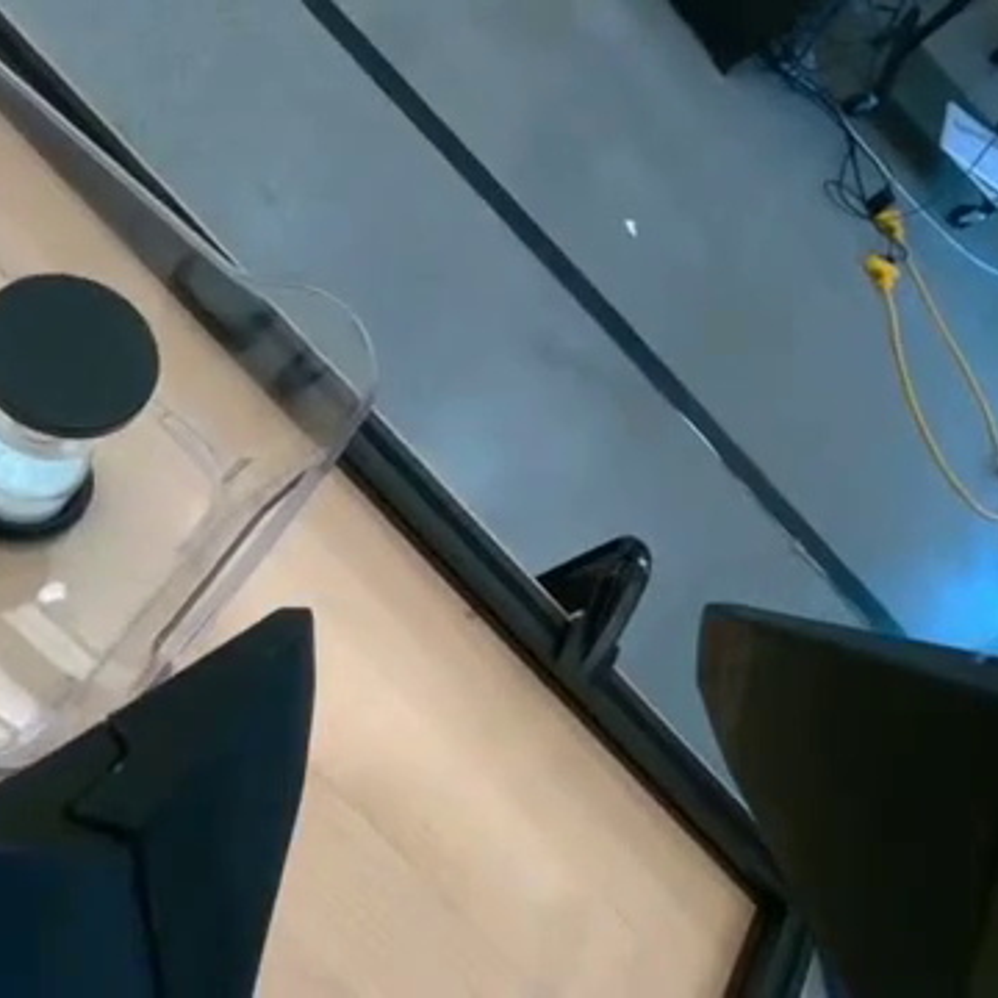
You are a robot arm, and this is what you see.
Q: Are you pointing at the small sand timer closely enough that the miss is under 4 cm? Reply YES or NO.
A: NO.
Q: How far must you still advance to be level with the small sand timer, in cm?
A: Roughly 14.1 cm.
